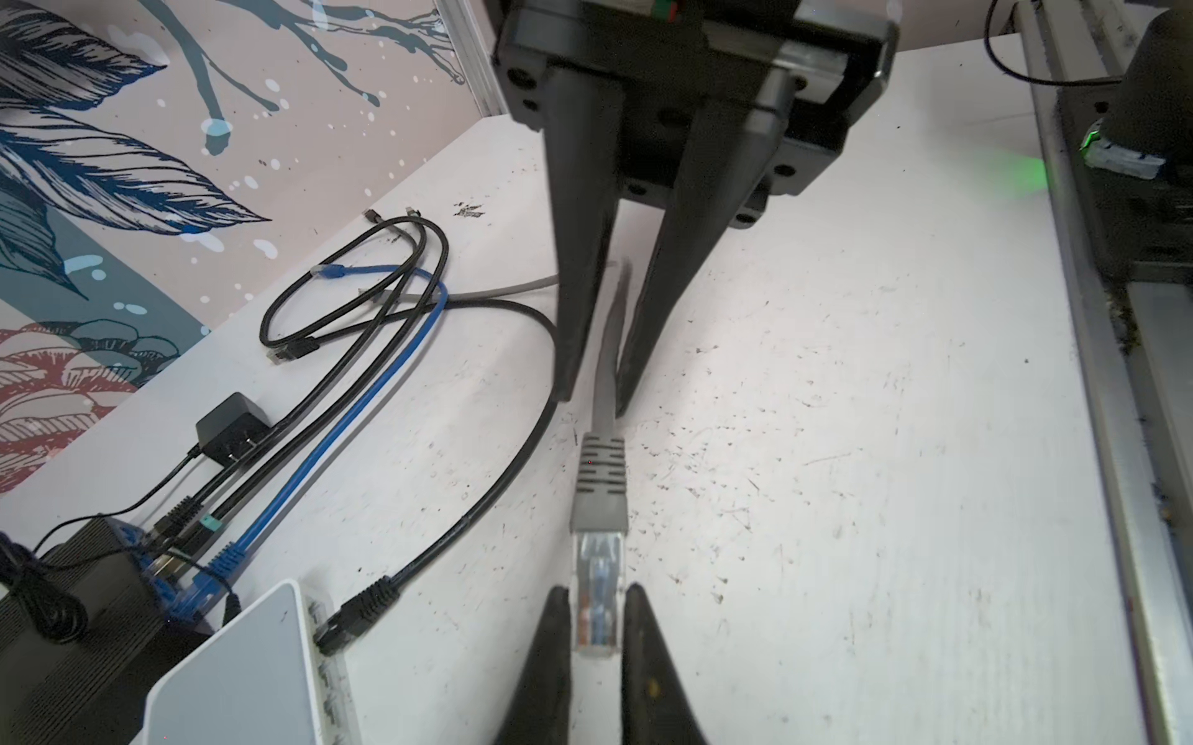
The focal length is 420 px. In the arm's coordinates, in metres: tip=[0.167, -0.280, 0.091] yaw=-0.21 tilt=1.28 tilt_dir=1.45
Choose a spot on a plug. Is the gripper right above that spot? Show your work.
Plug: at (597, 593)
Where the gripper would land: (590, 606)
Offset right in the picture ≈ 0.004 m
Offset up in the picture ≈ -0.001 m
Picture right, in the arm's axes = (cos(yaw), sin(yaw)) = (cos(-0.21), sin(-0.21)) = (0.978, -0.208)
Picture up, in the arm's axes = (-sin(yaw), cos(yaw)) = (0.208, 0.978)
Move = offset right × picture right + offset up × picture up = 0.004 × (0.978, -0.208) + (-0.001) × (0.208, 0.978) = (0.004, -0.002) m
Target = tip + move = (0.167, -0.280) + (0.004, -0.002) = (0.171, -0.282) m
Length of the move = √(0.004² + (-0.002)²) = 0.004 m
Lined up (within 0.02 m)? 0.004 < 0.02, so yes
